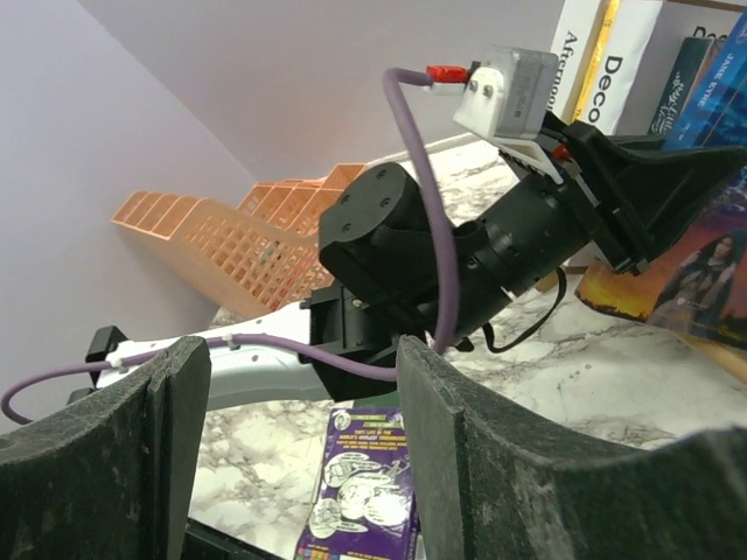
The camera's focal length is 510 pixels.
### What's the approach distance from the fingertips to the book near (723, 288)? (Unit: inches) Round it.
About 5 inches

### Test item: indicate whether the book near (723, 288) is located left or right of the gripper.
Right

